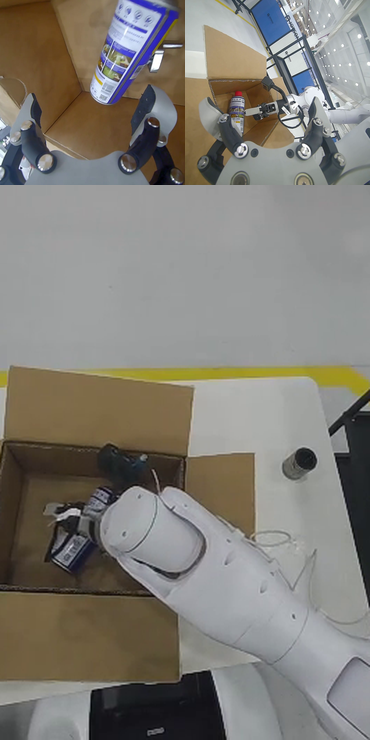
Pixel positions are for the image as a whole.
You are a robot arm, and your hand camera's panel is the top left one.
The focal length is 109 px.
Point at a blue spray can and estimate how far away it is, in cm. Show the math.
Pixel: (132, 47)
Edge pixels: (109, 27), (160, 43)
Apparent size = √((160 - 109)² + (43 - 27)²) = 53 px
True size ≈ 6.0 cm
Depth = focal length × true size / apparent size = 109 × 6.0 / 53 = 12.3 cm
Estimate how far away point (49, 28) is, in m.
0.20
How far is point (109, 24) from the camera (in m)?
0.17
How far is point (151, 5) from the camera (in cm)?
8.7
